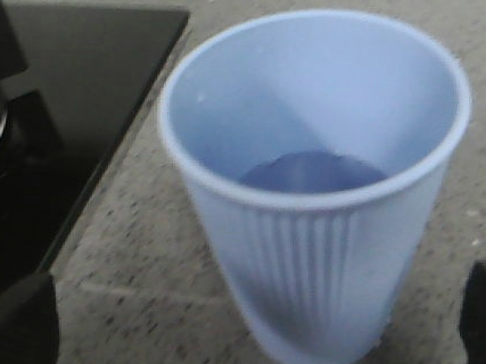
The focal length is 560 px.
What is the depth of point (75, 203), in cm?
27.5
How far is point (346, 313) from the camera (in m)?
0.169
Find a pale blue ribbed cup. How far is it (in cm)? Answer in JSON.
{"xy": [352, 83], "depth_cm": 19.2}
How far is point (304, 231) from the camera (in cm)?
13.3
